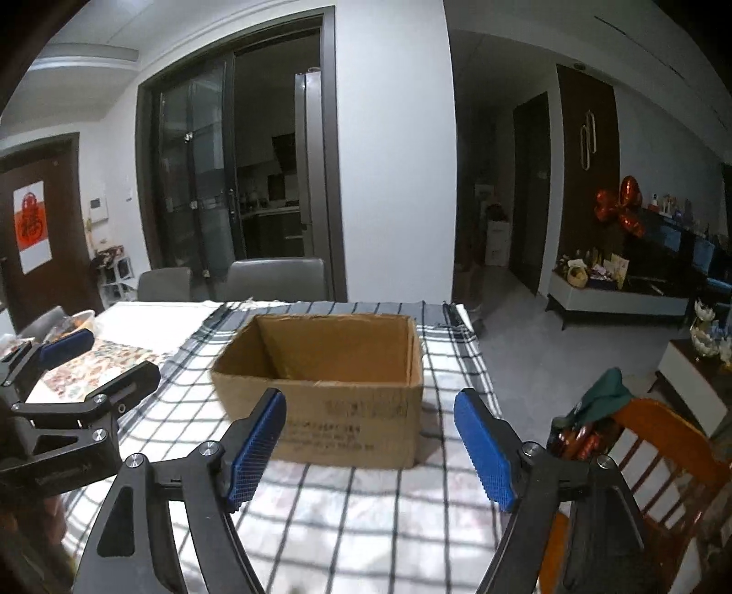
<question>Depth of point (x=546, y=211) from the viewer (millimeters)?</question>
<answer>2171</answer>
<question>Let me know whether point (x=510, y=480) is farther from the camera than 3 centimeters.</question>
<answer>Yes.</answer>
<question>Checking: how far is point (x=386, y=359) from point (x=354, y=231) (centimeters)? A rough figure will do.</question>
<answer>116</answer>
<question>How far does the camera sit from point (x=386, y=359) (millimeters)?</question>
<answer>411</answer>
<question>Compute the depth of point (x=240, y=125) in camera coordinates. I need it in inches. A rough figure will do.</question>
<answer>116</answer>
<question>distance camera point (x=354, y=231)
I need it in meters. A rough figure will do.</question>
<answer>1.45</answer>
